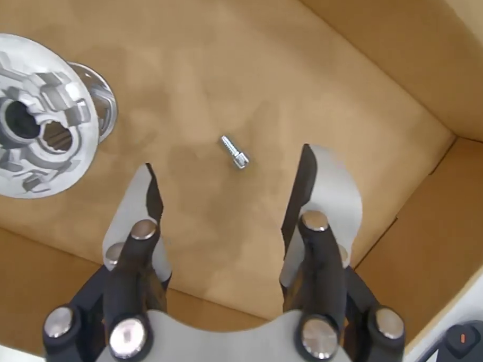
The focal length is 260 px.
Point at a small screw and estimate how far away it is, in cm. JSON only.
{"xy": [235, 154], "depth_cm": 14.8}
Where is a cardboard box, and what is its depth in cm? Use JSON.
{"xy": [327, 30], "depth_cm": 13.7}
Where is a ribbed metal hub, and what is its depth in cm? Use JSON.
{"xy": [11, 127], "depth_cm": 8.3}
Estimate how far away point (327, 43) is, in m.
0.140
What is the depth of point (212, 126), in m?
0.148
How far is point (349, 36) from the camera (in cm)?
13.4
